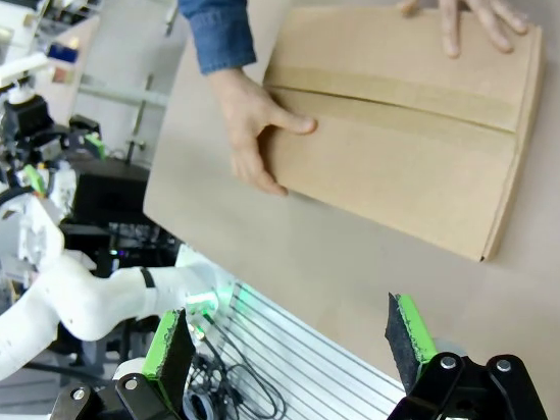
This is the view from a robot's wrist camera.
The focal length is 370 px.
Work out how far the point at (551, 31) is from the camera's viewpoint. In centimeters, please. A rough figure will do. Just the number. 34
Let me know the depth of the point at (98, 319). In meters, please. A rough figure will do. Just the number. 0.62
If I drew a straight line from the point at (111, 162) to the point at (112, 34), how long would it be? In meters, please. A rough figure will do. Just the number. 1.90
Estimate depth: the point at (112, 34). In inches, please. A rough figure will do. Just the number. 125
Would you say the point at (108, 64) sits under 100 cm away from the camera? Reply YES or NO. NO
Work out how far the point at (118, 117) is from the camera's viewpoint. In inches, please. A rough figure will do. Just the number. 111
